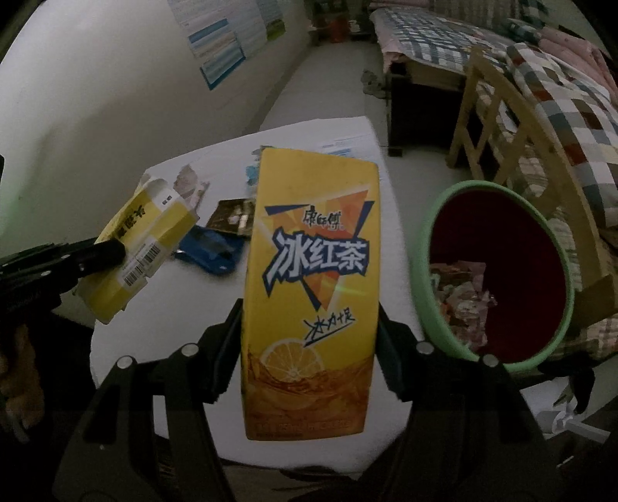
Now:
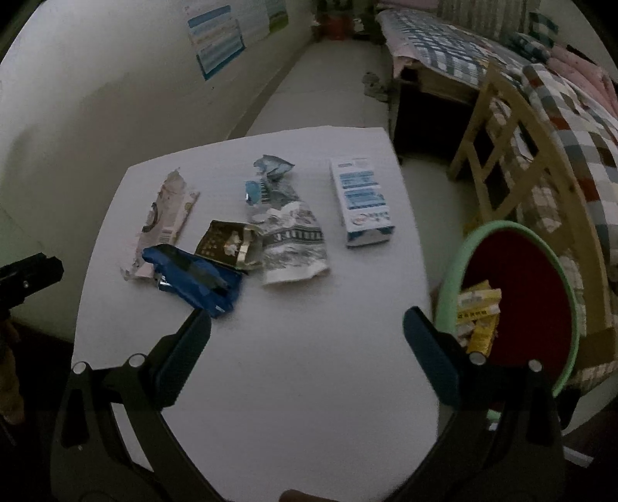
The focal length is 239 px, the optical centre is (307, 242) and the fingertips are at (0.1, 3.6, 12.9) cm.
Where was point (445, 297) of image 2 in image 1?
[417, 258]
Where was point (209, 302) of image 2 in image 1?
[215, 264]
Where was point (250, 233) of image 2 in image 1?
[249, 205]
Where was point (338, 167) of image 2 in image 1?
[321, 148]
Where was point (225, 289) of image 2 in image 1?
[229, 252]
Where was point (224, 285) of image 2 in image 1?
[229, 249]
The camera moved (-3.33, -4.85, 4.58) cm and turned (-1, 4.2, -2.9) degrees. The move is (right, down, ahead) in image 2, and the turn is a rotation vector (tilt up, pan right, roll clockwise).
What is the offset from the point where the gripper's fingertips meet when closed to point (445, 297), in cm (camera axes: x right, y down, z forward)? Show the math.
In image 1: (417, 258)
Lens distortion: too large to triangulate
Estimated depth ≈ 19.5 cm
Right of the camera ≈ 13.2 cm
Down from the camera ≈ 5.3 cm
Offset = (right, down, depth) - fingertips = (13.2, 5.3, 19.5) - (0.1, 3.6, 12.9) = (13.1, 1.7, 6.6) cm
Would closing now pinch that exact spot? no
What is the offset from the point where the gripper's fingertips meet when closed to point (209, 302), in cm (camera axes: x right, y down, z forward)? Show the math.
In image 1: (215, 264)
Lens distortion: too large to triangulate
Estimated depth ≈ 23.3 cm
Right of the camera ≈ -10.4 cm
Down from the camera ≈ 6.4 cm
Offset = (right, down, depth) - fingertips = (-10.4, 6.4, 23.3) - (0.1, 3.6, 12.9) = (-10.5, 2.8, 10.4) cm
Would closing now pinch that exact spot? no
